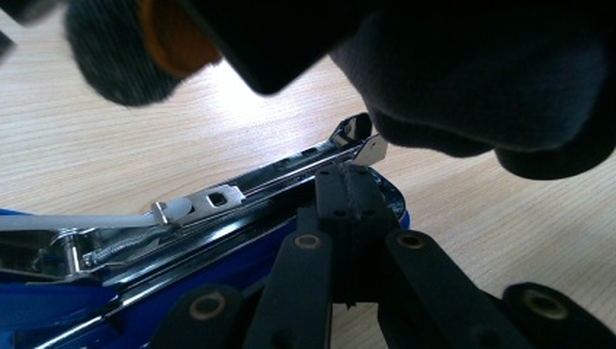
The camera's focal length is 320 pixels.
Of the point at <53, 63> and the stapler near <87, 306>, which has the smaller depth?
stapler near <87, 306>
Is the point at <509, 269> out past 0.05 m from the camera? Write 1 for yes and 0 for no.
1
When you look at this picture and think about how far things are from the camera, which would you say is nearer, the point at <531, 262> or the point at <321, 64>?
point at <531, 262>
